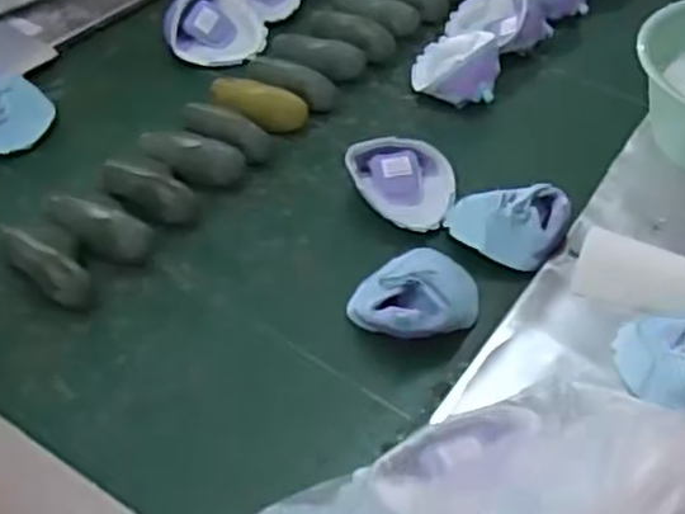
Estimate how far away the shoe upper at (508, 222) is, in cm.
93.4
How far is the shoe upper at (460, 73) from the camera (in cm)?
117.2
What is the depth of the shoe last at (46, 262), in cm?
87.5
